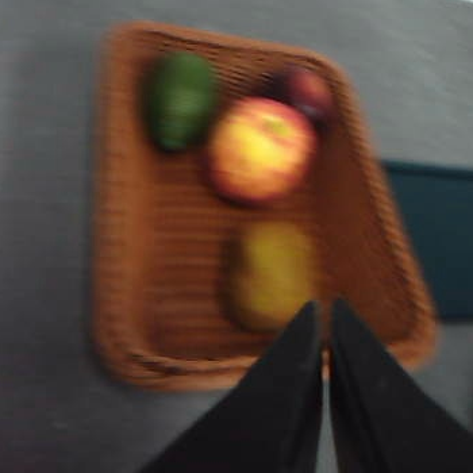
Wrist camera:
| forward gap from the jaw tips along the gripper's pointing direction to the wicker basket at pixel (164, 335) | 0.202 m |
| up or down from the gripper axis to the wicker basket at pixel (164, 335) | down |
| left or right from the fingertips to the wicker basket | left |
